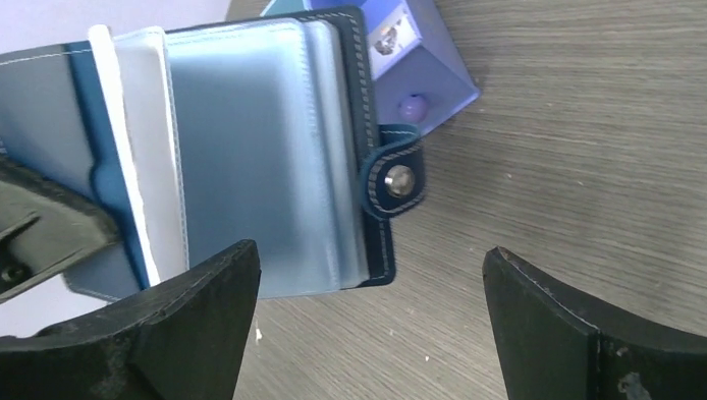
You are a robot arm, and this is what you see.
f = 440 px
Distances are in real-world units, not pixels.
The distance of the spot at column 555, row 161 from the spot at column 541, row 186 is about 17 millimetres.
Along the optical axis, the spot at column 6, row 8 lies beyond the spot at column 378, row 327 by 232 millimetres.
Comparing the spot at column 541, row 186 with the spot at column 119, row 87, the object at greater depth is the spot at column 541, row 186.
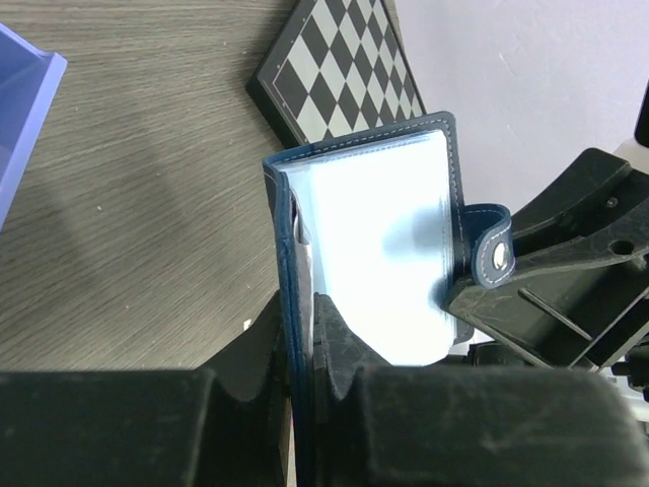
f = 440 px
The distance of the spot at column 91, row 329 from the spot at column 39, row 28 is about 144 millimetres.
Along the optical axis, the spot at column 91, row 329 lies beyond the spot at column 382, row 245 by 48 millimetres.
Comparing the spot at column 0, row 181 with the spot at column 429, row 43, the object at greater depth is the spot at column 429, row 43.
